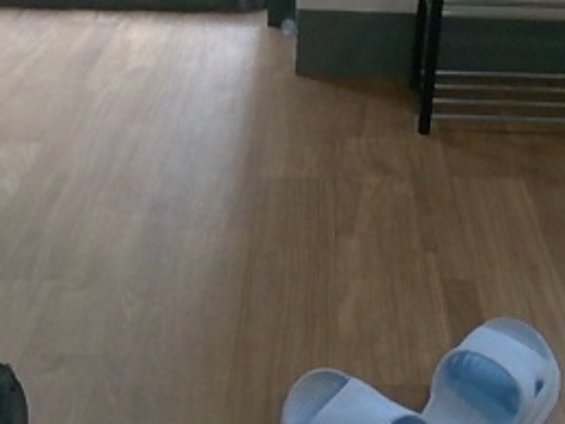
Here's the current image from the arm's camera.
Tell me which of the spot at pixel (246, 61) and the spot at pixel (444, 155) is more distant from the lens. Reply in plain English.
For the spot at pixel (246, 61) versus the spot at pixel (444, 155), the deeper object is the spot at pixel (246, 61).
I'd like to know the distance between the spot at pixel (444, 155) and the spot at pixel (246, 61). Reply in plain English.
A straight line from the spot at pixel (444, 155) to the spot at pixel (246, 61) would be 18.0 in long.
Is the spot at pixel (246, 416) less than 20 in out from the lens? Answer yes or no.
no
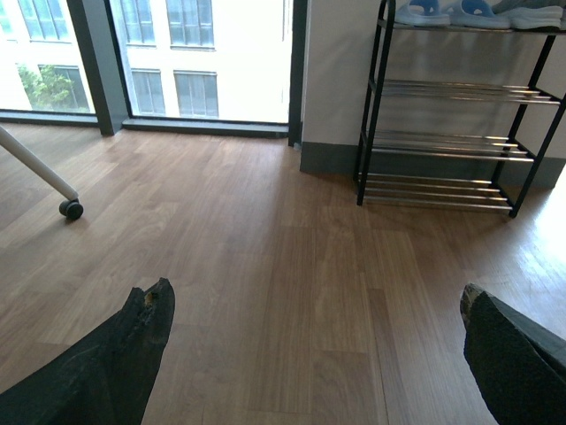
Tell me which of the spot at pixel (539, 284) and the spot at pixel (17, 374) is more distant from the lens. Reply in plain English.
For the spot at pixel (539, 284) versus the spot at pixel (17, 374), the deeper object is the spot at pixel (539, 284).
I'd like to know the distance between the spot at pixel (338, 374) and the spot at pixel (493, 256). Reply in plain English.
A straight line from the spot at pixel (338, 374) to the spot at pixel (493, 256) would be 22.2 in long.
Is the spot at pixel (83, 221) less than 17 in out from the lens? Answer yes or no.
no
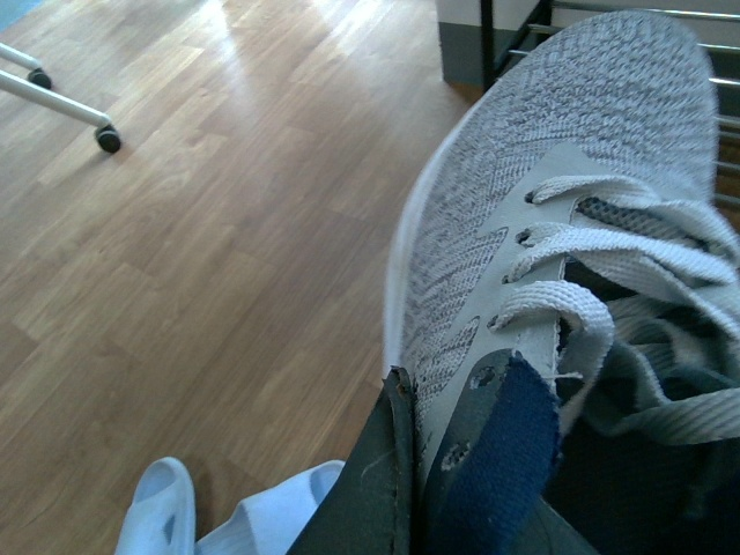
Tell me which of the spot at pixel (702, 79) and the spot at pixel (273, 95) is more distant from the lens. Reply in plain English.
For the spot at pixel (702, 79) versus the spot at pixel (273, 95), the deeper object is the spot at pixel (273, 95).
I'd like to know the distance between the spot at pixel (172, 141) and the spot at pixel (702, 79). Reply in plain English.
A straight line from the spot at pixel (172, 141) to the spot at pixel (702, 79) would be 40.5 in long.
Is the spot at pixel (666, 295) less than 3 in out from the lens? Answer yes or no.
no
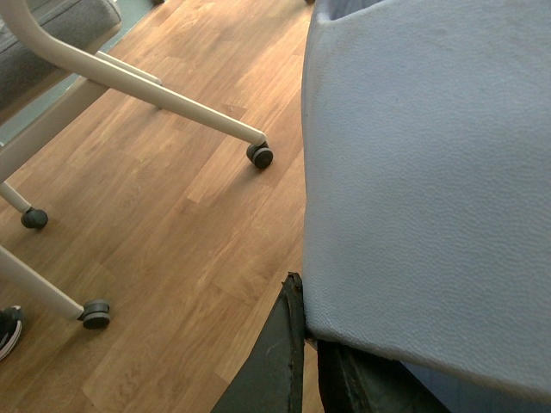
Tell me which of the spot at pixel (338, 119) and the spot at pixel (285, 156) is more distant from the lens. Reply in plain English.
For the spot at pixel (338, 119) versus the spot at pixel (285, 156), the deeper object is the spot at pixel (285, 156).
I'd like to know the distance between the spot at pixel (199, 116) and the spot at pixel (285, 156). Reply in plain English.
A straight line from the spot at pixel (199, 116) to the spot at pixel (285, 156) would be 9.3 in long.
Is the spot at pixel (199, 116) less than 10 in out from the lens? Answer yes or no.
no
